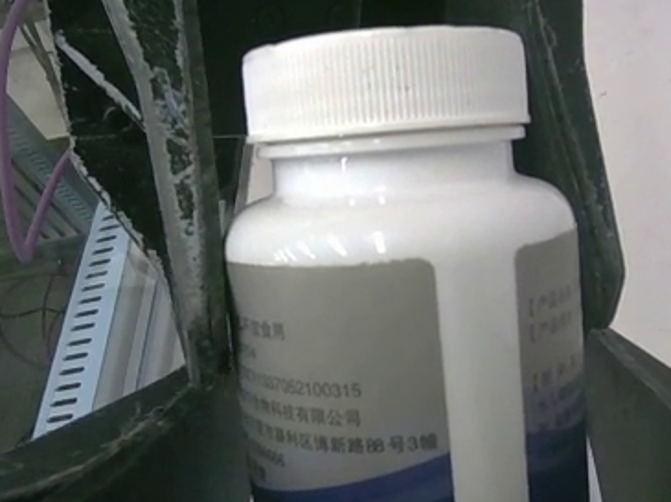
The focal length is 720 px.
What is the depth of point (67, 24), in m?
0.130
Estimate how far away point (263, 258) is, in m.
0.090
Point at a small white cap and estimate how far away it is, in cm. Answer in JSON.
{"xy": [353, 83], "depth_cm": 8.5}
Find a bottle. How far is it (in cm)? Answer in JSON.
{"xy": [407, 287], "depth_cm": 8.5}
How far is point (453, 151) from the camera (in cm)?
8.9
